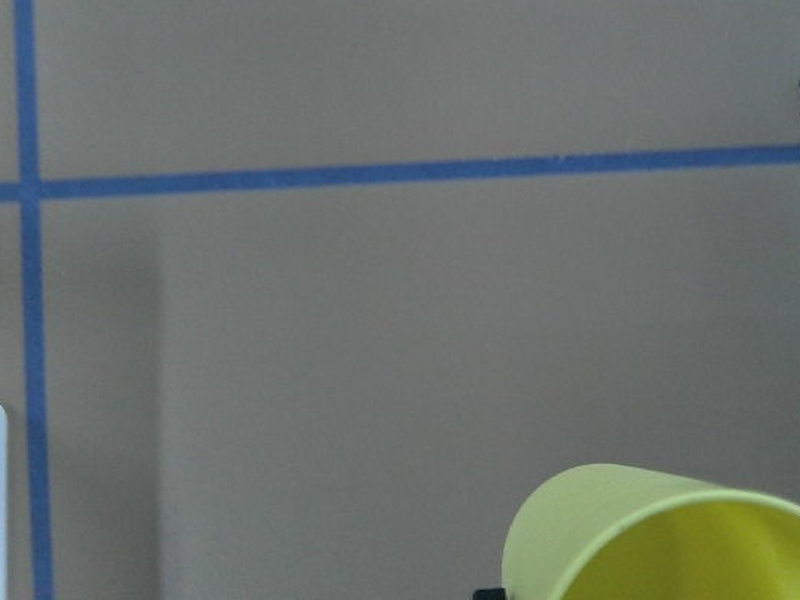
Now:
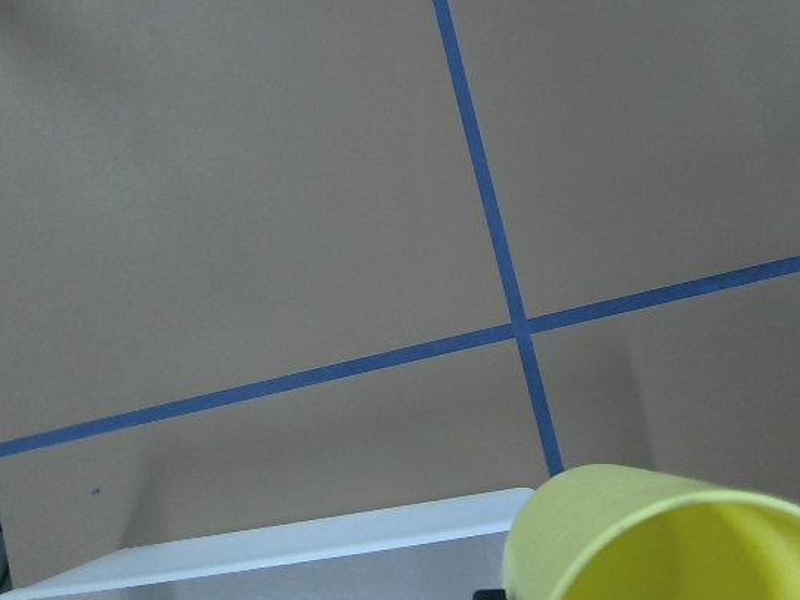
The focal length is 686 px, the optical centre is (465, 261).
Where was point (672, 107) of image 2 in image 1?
out of view
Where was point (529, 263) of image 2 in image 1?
[60, 109]
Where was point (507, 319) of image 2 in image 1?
[14, 177]
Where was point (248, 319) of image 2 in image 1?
out of view
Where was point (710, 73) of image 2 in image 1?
out of view
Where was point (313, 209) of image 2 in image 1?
out of view
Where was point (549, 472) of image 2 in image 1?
[26, 379]
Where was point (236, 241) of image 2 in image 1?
out of view
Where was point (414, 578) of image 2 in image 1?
out of view
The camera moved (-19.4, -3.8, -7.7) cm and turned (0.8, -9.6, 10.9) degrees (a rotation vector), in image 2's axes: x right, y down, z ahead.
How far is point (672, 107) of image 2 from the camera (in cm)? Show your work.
Same point in image 1: out of view, so can't triangulate
Depth by eye ≈ 44.2 cm
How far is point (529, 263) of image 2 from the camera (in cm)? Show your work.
Same point in image 1: (60, 109)
Lens distortion: small
Corrected for the turn = (60, 109) rotated by (-0.8, 9.6, -10.9) degrees = (184, 193)
Disparity in x = 184 − 529 = -345 px
Pixels from centre = 184 − 465 = -281 px
Depth = (focal length × move right − pixels from centre × move ahead) ÷ disparity = (686 × (-19.4) − (-281) × (-7.7)) ÷ (-345) = (-13308.4 − 2163.7) ÷ (-345) = -15472.1 ÷ (-345) = 44.8 cm
